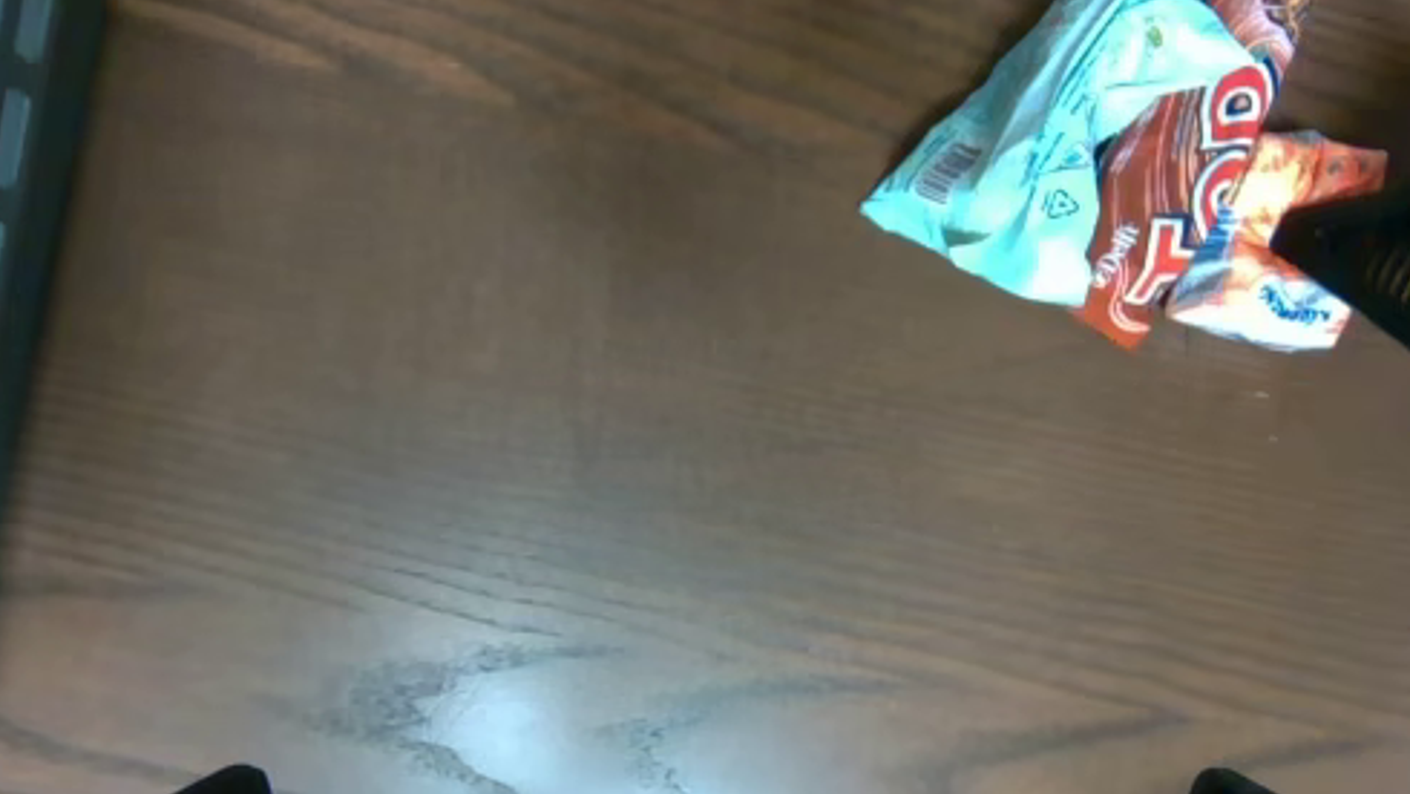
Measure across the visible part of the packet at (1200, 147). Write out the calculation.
Physical size ≈ 3.6 cm
Endpoints: (1144, 118), (1243, 170)
Size in pixels = sqrt((1243 - 1144)^2 + (170 - 118)^2) = 112 px
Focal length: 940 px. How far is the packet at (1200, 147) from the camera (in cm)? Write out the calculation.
Depth = focal length * physical size / size in pixels = 940 * 3.6 / 112 = 30.2 cm
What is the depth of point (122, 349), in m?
0.31
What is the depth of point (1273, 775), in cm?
36.7
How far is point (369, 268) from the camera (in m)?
0.32
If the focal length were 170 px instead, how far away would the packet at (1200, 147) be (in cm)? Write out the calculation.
Depth = focal length * physical size / size in pixels = 170 * 3.6 / 112 = 5.5 cm
